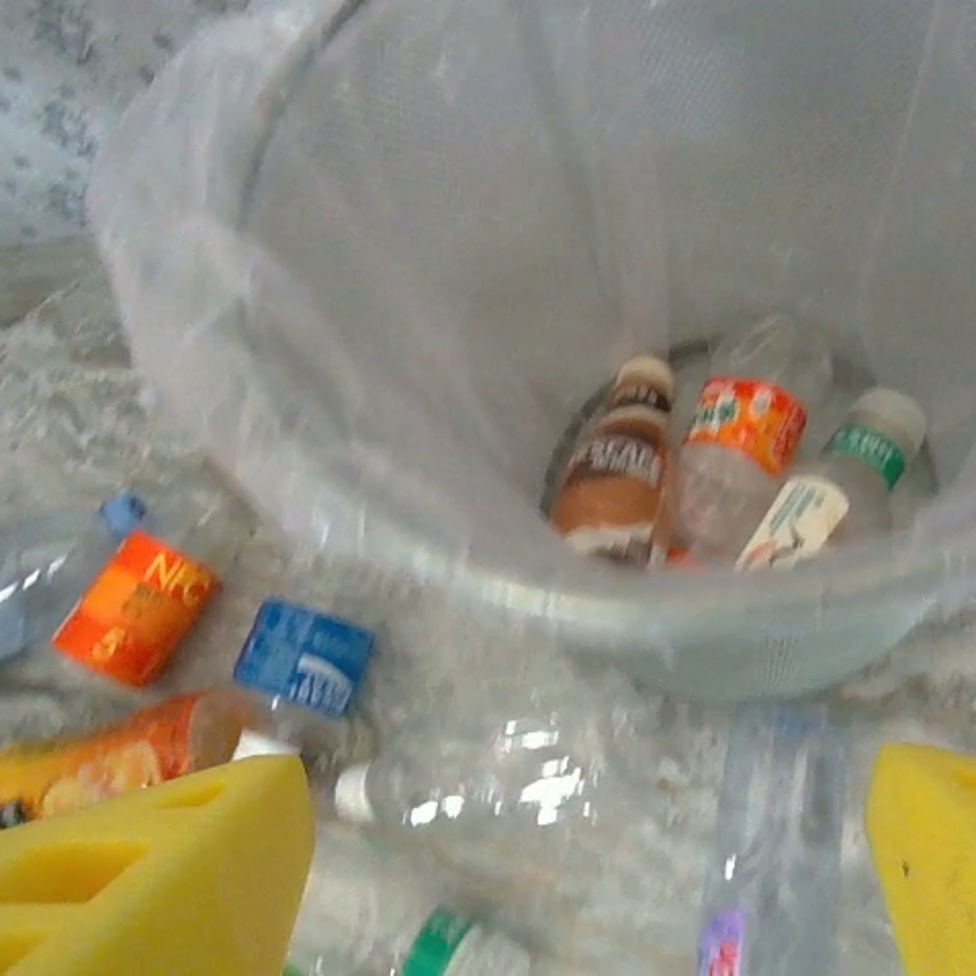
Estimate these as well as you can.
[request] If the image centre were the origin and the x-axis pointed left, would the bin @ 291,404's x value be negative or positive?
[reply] Positive
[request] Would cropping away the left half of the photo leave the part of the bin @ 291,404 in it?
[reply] No
